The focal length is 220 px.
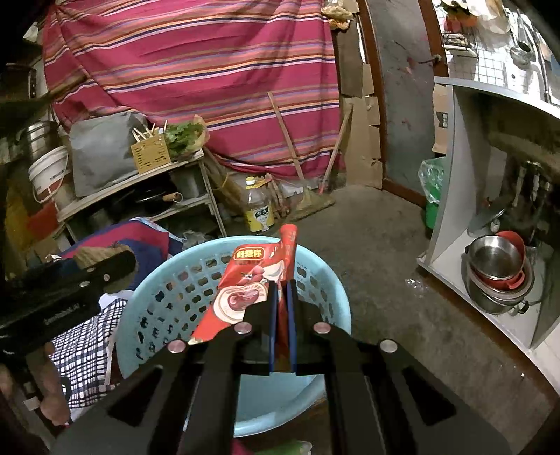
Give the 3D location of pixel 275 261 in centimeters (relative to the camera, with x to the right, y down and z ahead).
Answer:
(-0.4, 2.3, 15.7)

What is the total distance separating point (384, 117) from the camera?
3.942ft

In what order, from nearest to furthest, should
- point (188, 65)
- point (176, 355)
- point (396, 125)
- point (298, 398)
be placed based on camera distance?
1. point (176, 355)
2. point (298, 398)
3. point (188, 65)
4. point (396, 125)

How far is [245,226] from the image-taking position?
1244mm

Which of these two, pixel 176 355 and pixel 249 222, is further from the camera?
pixel 249 222

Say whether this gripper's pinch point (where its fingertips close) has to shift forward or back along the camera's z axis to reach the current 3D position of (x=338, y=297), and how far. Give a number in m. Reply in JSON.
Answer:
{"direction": "forward", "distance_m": 0.064}

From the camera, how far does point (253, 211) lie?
1.14 meters

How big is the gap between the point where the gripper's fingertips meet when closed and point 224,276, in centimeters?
5.0

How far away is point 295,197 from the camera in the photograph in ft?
4.71

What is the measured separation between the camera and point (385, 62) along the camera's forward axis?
3.114 feet

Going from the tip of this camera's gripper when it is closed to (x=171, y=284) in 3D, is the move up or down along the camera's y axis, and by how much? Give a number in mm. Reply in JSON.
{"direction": "down", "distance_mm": 39}

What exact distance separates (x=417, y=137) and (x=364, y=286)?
96.9 centimetres

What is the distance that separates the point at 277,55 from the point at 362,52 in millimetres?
613

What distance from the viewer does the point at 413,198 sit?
126.4 cm

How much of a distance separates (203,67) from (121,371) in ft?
4.33

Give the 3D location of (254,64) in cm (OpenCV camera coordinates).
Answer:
(-15.6, -97.4, 99.5)

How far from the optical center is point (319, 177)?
1491mm

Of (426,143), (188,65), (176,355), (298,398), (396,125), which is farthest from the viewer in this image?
(396,125)

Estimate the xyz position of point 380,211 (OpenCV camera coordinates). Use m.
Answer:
(0.630, -0.114, 1.261)

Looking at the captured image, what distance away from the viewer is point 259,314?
94mm

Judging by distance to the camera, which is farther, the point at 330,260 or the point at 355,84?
the point at 355,84

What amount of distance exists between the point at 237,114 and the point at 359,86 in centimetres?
89.7

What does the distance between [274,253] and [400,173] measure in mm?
1472

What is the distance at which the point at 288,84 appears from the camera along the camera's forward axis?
1158 mm

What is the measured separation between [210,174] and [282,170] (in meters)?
0.51

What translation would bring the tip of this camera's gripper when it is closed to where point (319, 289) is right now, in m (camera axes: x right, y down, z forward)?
(0.044, 0.033, 0.113)

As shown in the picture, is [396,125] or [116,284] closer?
[116,284]
